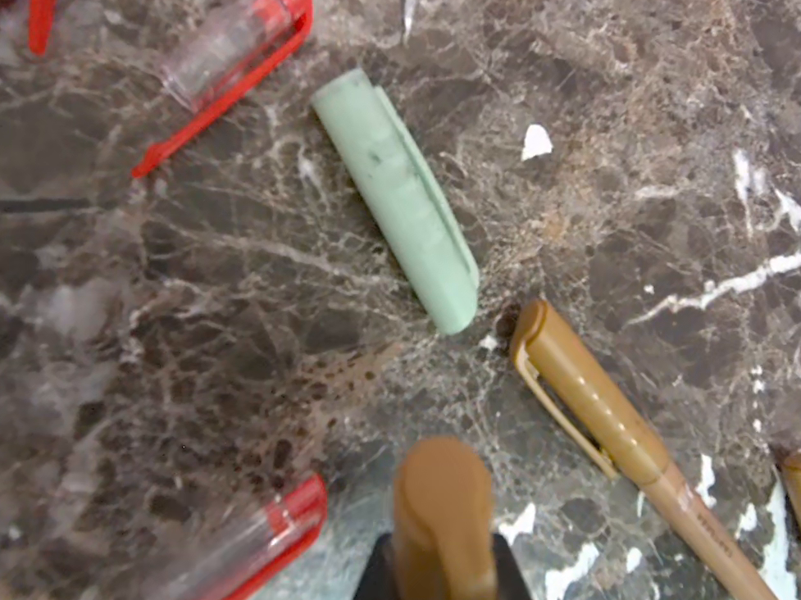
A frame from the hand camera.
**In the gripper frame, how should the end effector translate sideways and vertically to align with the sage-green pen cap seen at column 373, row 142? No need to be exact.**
You'd move 1 centimetre left and 5 centimetres up.

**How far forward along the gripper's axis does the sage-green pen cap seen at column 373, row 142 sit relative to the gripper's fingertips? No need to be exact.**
Close to 5 centimetres.

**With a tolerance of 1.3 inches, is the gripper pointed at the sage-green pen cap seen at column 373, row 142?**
no

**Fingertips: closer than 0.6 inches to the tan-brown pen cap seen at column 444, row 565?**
no

